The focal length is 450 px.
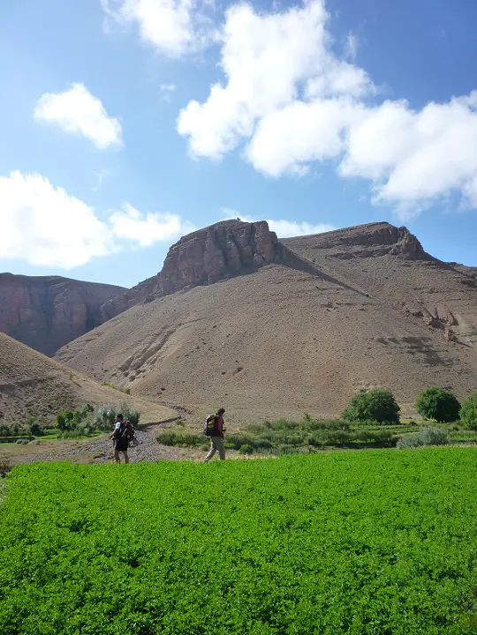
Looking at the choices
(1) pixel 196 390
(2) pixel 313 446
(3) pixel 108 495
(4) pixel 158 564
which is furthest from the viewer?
(1) pixel 196 390

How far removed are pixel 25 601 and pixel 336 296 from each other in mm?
64717

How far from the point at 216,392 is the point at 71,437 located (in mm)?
25398

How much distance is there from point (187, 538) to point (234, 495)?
2.33 meters

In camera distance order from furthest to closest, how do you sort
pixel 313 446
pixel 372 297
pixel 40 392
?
pixel 372 297, pixel 40 392, pixel 313 446

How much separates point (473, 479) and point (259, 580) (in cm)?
689

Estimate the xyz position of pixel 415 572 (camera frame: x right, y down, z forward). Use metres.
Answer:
(2.17, 3.14, 5.55)

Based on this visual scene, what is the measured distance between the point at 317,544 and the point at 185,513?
7.75ft

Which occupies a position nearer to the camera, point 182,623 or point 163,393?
point 182,623

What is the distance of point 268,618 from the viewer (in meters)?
4.76

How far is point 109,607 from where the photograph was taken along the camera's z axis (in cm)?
477

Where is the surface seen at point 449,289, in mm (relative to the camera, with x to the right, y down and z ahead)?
(34488, -4555, 74000)

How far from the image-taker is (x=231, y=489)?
356 inches

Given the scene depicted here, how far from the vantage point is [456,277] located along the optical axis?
3071 inches

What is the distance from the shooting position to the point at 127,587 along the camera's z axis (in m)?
5.11

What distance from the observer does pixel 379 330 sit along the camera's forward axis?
5797cm

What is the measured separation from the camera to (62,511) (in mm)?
7609

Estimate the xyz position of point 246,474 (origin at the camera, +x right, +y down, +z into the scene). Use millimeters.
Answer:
(196, 3682, 10555)

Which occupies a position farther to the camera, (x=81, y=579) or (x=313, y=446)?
(x=313, y=446)

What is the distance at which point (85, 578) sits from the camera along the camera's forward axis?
5.32 metres

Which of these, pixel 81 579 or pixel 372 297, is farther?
pixel 372 297

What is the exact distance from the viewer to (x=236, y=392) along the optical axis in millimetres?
50375

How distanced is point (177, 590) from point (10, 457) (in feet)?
58.2
